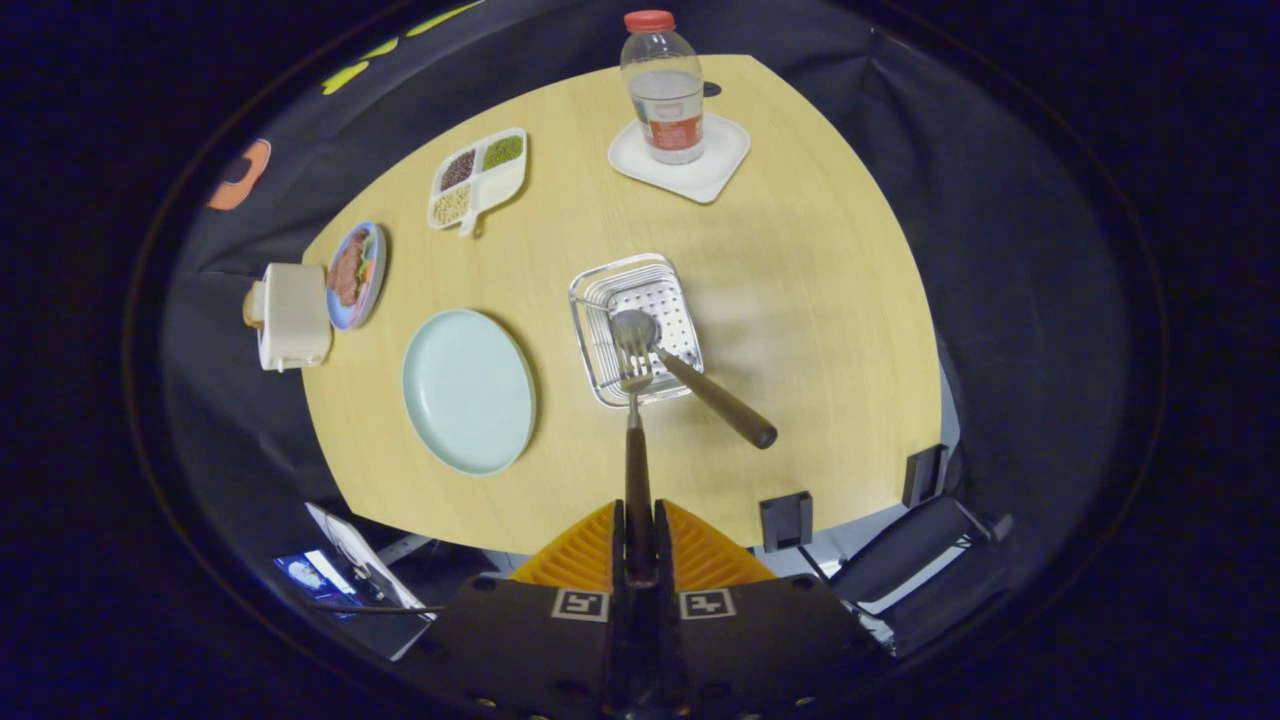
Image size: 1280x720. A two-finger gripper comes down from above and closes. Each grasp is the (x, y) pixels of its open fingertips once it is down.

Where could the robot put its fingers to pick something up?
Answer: [[751, 529], [819, 514]]

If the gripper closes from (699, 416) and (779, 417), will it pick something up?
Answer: Yes

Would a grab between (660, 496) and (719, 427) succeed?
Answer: No

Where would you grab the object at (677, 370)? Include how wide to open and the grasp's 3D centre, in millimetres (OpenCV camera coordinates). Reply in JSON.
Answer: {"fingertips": [[690, 447], [755, 358]], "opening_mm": 61, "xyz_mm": [36, 22, 155]}

